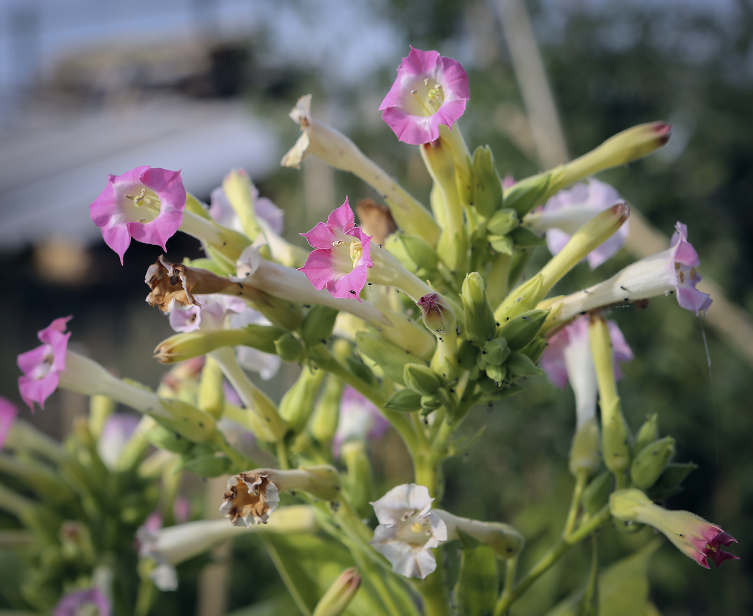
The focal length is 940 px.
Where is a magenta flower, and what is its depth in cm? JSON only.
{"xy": [675, 527], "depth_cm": 26.1}
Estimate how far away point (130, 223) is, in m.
0.233
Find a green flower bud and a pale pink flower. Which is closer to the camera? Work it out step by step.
Green flower bud: at (485, 183), depth ≈ 28.1 cm
Pale pink flower: at (338, 255), depth ≈ 23.9 cm
Depths: 23.9 < 28.1
Closer: pale pink flower
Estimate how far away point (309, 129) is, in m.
0.283
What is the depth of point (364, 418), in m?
0.365
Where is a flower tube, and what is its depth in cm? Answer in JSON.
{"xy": [642, 282], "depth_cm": 27.3}
